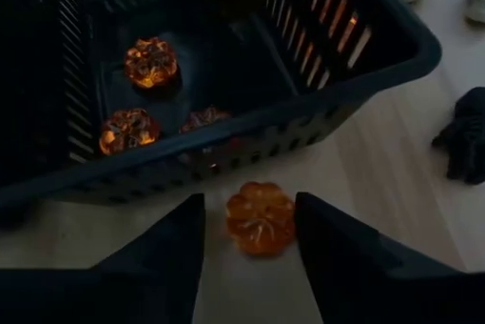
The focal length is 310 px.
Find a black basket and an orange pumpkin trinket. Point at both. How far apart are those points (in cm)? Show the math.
Black basket: pixel (287, 65), depth ≈ 13.3 cm
Orange pumpkin trinket: pixel (152, 68), depth ≈ 13.6 cm
Offset in the image plane ≈ 5.9 cm
Depth offset = 13.6 - 13.3 = 0.3 cm
Distance = sqrt(offset in the image plane^2 + depth offset^2) = sqrt(5.9^2 + 0.3^2) = 5.9 cm
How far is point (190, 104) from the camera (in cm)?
13.3
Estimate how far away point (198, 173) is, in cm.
10.5
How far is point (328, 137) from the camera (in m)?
0.121
